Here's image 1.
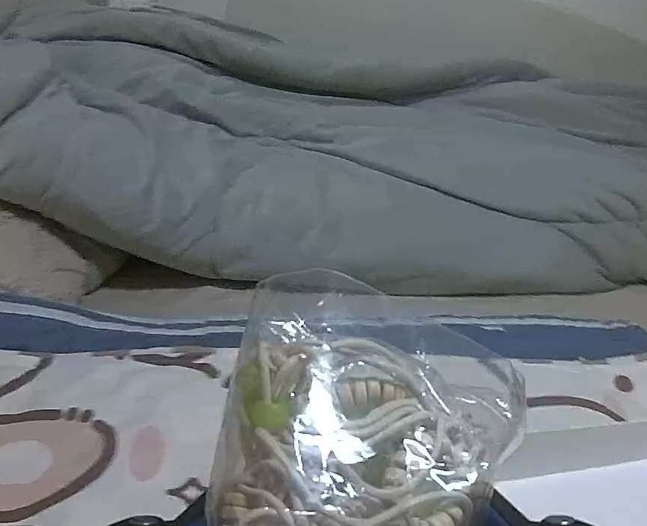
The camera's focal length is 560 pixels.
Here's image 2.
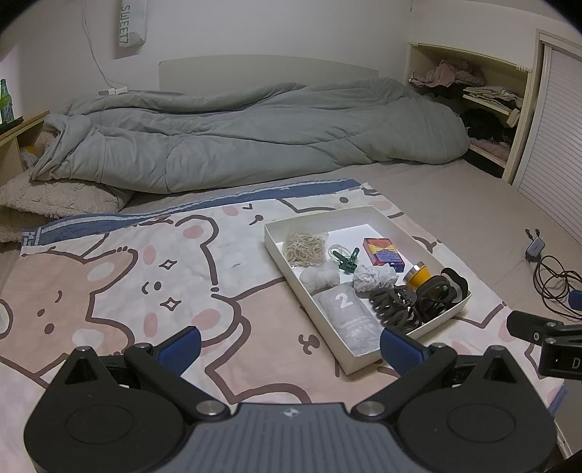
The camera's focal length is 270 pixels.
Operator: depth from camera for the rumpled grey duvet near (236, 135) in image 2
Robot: 77.6 cm, roughly.
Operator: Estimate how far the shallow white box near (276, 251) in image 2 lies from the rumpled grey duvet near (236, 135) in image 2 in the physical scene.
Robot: Close to 50.9 cm.
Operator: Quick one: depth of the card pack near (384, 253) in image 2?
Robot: Somewhere near 52.4 cm.
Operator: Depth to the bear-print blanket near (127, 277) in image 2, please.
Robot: The bear-print blanket near (127, 277) in image 2 sits about 46.1 cm away.
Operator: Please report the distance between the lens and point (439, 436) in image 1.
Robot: About 13.4 cm from the camera.
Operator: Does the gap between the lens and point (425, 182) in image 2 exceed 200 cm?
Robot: no
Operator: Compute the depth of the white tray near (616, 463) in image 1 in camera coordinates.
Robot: Approximately 44.8 cm.
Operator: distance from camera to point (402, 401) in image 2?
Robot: 6.3 cm or so.
